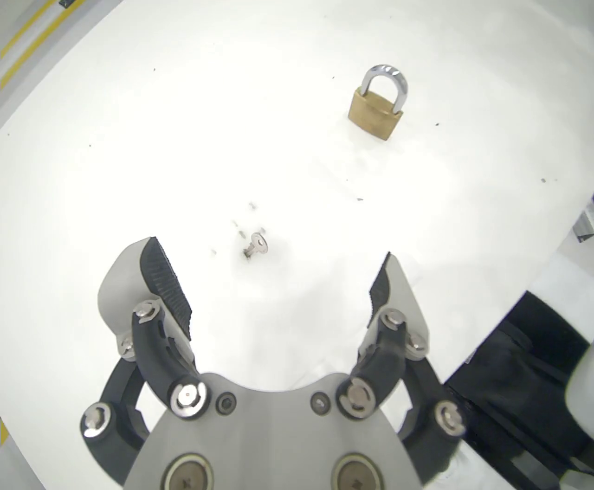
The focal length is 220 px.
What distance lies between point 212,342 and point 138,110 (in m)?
0.27

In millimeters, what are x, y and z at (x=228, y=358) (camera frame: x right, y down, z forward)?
(-48, 101, 201)

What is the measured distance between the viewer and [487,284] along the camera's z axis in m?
0.18

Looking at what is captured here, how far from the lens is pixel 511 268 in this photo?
0.18 meters

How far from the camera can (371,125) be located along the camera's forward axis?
19.8cm

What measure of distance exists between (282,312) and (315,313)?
0.095 ft

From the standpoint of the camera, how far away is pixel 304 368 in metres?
0.19

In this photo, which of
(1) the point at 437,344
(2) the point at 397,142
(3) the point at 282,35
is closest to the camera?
(1) the point at 437,344

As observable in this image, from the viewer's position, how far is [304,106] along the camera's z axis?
8.67 inches

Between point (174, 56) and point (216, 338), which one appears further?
point (174, 56)

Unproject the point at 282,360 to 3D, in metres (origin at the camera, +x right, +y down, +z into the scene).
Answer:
(0.001, 0.100, 0.195)

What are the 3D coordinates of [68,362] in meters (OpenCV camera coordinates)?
(-0.227, 0.122, 0.219)

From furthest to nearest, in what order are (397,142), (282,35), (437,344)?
(282,35), (397,142), (437,344)

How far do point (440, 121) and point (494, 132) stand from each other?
0.05 meters

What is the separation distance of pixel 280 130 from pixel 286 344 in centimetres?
20.5

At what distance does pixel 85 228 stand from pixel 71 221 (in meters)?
0.02

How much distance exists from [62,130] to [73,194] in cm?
9.3

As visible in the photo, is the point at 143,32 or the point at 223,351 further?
the point at 143,32

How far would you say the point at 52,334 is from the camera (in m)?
0.22

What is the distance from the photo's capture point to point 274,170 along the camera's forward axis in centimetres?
21.6

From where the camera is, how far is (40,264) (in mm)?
233

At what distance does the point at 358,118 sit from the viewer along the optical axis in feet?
0.66
